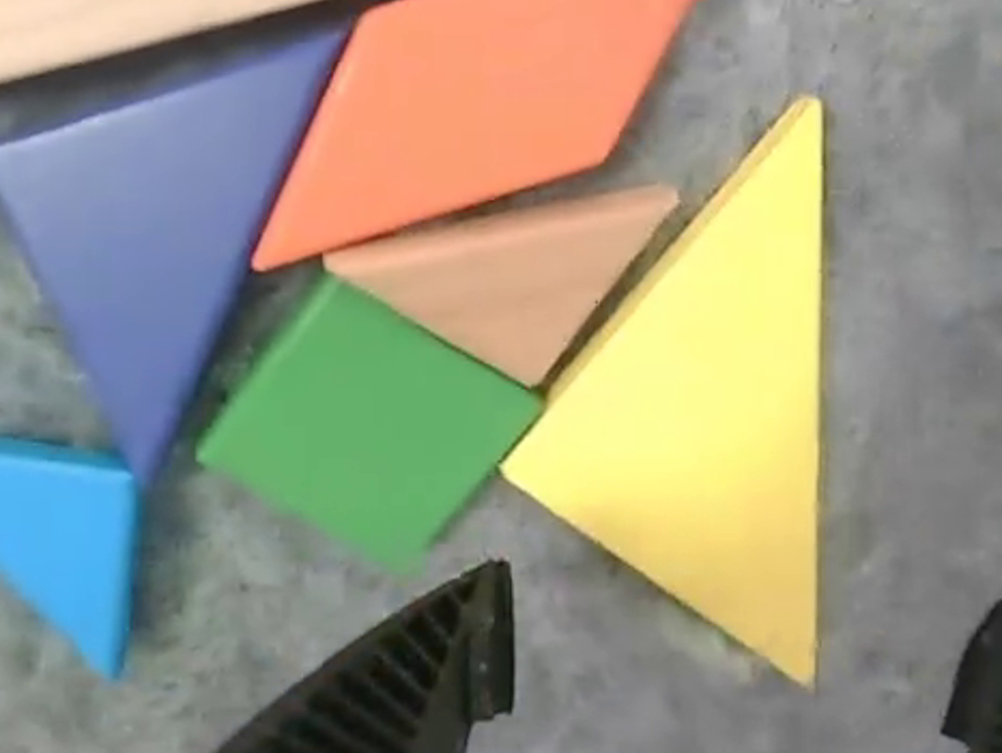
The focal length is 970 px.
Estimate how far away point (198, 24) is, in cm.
12.1
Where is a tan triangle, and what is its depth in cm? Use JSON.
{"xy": [510, 272], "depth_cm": 13.7}
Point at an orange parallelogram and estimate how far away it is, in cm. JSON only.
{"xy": [502, 87], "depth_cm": 12.8}
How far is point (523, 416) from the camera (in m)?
0.146
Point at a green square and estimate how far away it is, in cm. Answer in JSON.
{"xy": [366, 420], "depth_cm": 14.2}
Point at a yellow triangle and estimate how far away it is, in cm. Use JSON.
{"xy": [714, 409], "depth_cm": 15.1}
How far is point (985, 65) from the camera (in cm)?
14.3
